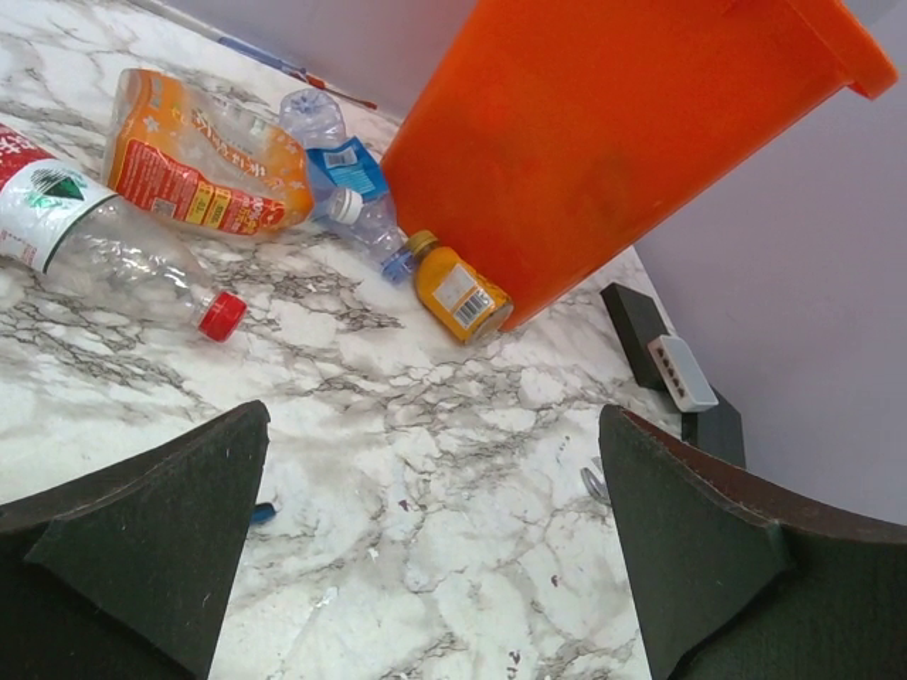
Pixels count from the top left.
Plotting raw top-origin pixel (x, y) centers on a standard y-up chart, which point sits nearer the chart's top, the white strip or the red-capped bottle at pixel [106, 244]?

the white strip

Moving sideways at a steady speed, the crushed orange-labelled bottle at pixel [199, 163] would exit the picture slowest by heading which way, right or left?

right

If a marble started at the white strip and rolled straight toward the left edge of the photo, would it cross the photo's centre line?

yes

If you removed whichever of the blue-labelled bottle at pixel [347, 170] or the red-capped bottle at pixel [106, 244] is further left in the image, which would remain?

the blue-labelled bottle

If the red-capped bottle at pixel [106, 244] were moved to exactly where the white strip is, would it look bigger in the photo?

no

